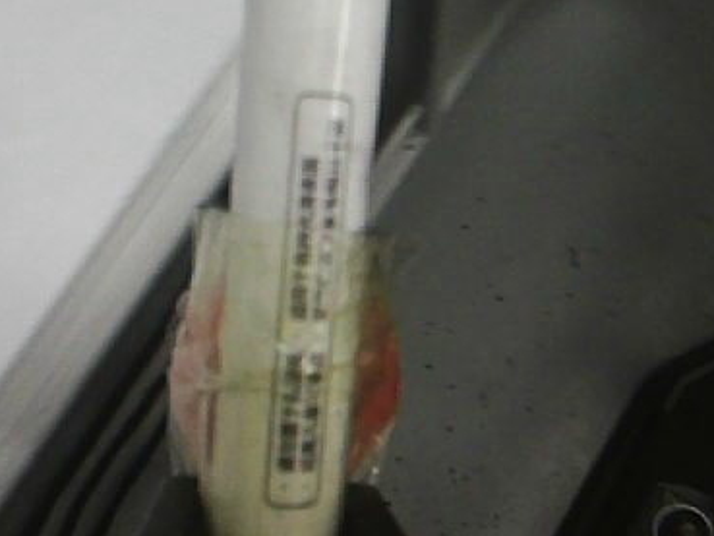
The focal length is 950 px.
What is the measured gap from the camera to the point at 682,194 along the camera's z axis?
110.1cm

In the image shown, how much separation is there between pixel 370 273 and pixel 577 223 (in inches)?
40.39

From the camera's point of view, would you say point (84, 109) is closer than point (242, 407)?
No

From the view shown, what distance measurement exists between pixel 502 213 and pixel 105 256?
90.1cm

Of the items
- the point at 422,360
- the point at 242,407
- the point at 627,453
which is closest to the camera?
the point at 242,407

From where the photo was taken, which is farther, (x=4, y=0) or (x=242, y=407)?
(x=4, y=0)

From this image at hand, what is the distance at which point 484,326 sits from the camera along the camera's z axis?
3.530 feet

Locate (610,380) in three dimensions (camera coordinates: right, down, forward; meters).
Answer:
(0.270, 0.121, 1.054)

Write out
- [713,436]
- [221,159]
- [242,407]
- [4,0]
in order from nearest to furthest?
[242,407] < [4,0] < [221,159] < [713,436]

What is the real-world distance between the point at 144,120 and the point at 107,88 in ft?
0.04

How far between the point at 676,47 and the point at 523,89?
17.8 centimetres

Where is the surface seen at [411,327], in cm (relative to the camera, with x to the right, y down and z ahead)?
(6.0, 6.8, 108.0)

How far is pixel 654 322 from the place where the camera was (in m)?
1.07

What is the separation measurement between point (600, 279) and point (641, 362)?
0.325 feet

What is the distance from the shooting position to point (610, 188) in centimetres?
110.6

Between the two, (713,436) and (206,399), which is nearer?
(206,399)

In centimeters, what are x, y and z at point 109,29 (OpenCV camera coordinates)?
(-5.8, -5.6, 22.2)

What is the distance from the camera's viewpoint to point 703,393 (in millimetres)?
927

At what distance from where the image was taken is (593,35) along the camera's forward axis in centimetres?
115.3

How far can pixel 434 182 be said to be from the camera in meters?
1.12

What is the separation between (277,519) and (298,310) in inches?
0.89

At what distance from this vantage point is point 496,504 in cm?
103.3

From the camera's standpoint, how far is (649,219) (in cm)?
109.5
